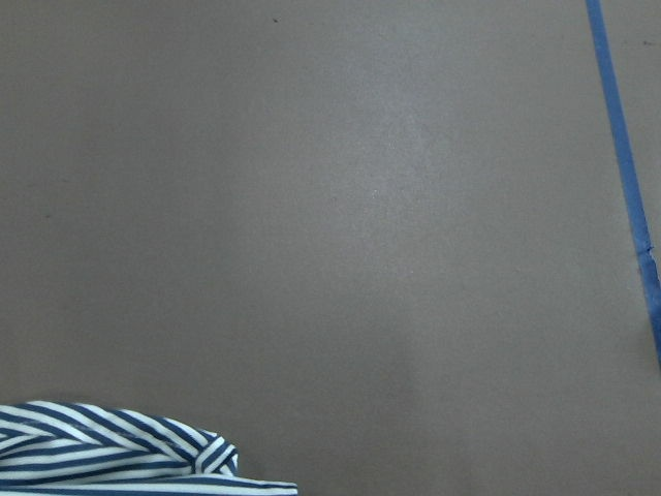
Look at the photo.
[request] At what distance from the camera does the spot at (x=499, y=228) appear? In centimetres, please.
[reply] 27.1
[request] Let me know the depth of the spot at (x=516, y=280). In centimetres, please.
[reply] 26.2
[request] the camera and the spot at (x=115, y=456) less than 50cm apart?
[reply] Yes.
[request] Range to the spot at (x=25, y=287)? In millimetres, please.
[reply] 240
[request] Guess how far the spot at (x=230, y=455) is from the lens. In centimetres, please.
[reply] 21.5
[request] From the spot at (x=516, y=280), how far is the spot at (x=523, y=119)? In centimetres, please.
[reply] 10.5
